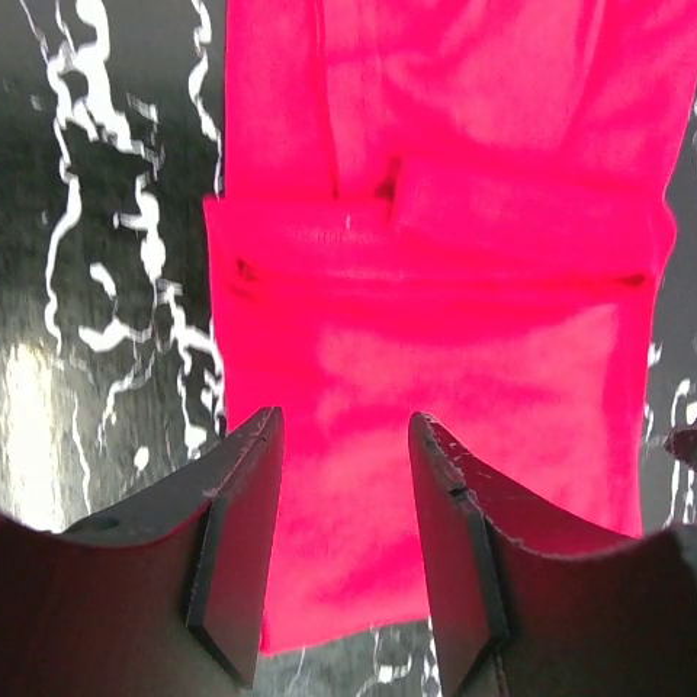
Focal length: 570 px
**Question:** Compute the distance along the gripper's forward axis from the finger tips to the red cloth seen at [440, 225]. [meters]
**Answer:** Around 0.087 m

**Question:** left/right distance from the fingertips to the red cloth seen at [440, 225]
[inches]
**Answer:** Right 1.3 in

